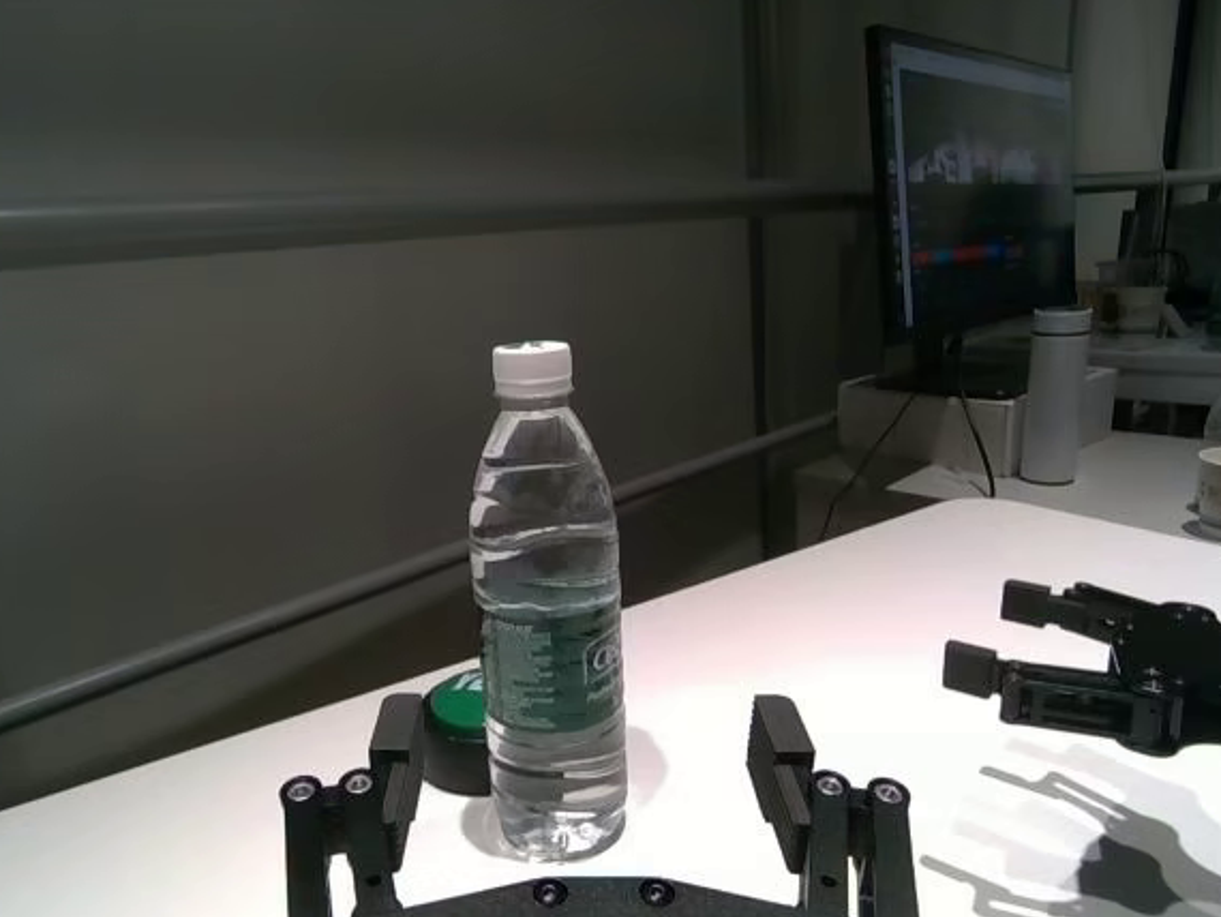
1. How much does the bottle @ x=543, y=523 measure along its longest side? (Unit: mm) A rough figure will do. Number only.
223
2. What's the range from the camera to the green-topped puck @ x=453, y=708? (Unit: mm) A rough figure will do. Number only.
438
3. Planning a pinch grasp on the bottle @ x=543, y=523: how wide is it? (Unit: mm) A rough figure will do. Number only.
57
4. Compute the depth of the bottle @ x=543, y=523 in camera coordinates. (Unit: mm) A rough figure will do. Number only.
332
5. distance from the green-topped puck @ x=453, y=708 to the bottle @ x=543, y=523? (Unit: mm) A rough figure will do. Number only.
154
